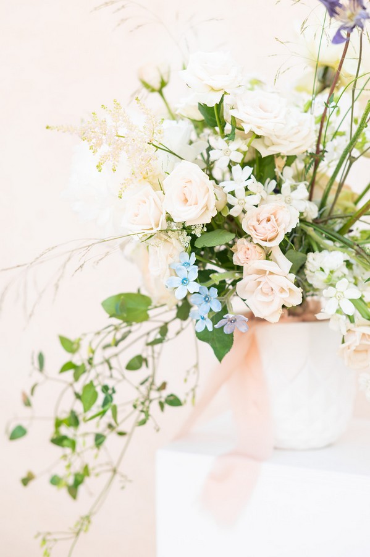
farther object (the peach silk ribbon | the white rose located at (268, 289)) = The peach silk ribbon.
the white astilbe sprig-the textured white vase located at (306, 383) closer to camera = The white astilbe sprig.
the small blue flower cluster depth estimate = 92 cm.
